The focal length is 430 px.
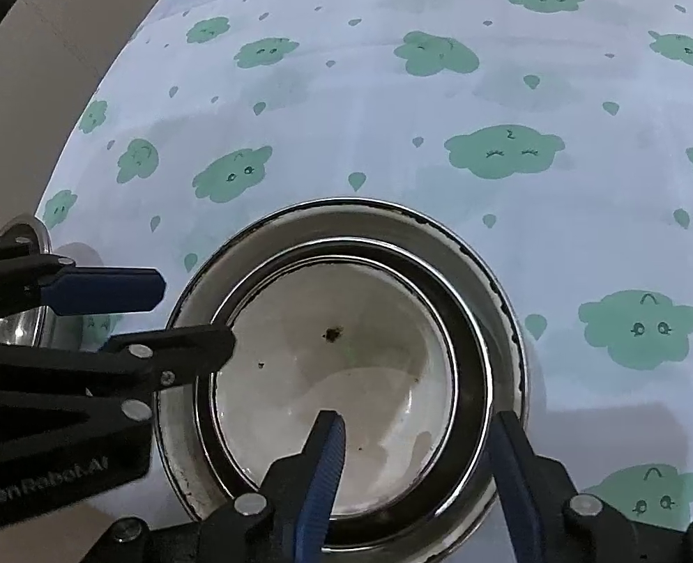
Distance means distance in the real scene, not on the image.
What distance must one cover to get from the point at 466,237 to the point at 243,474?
165mm

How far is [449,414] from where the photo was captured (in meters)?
0.15

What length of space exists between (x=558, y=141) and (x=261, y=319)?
0.20 meters

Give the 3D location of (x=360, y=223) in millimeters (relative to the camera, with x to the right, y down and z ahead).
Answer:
(5, -24, 177)

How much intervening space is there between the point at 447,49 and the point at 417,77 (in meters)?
0.04

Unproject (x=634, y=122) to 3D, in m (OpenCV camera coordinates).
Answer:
(0.183, -0.110, 0.220)

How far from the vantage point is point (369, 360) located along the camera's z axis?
0.20 meters

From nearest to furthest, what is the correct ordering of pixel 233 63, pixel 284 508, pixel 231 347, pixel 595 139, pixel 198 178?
1. pixel 284 508
2. pixel 231 347
3. pixel 595 139
4. pixel 198 178
5. pixel 233 63

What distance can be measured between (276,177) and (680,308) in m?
0.26

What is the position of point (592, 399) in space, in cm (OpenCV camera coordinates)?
(11.9, 5.7, 17.9)

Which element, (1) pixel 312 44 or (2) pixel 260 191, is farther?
(1) pixel 312 44

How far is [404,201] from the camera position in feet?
0.82

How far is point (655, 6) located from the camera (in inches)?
9.78

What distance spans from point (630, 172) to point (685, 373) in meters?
0.12

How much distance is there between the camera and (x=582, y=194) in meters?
0.22

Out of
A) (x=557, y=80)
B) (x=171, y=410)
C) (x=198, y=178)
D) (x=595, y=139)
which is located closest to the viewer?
(x=171, y=410)

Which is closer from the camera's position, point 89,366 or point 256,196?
point 89,366

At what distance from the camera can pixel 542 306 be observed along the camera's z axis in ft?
0.67

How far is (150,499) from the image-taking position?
224 mm

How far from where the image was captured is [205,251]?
0.931 ft

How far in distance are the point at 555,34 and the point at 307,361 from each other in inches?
11.67

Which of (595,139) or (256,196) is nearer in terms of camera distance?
(595,139)

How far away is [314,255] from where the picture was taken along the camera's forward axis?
184 millimetres
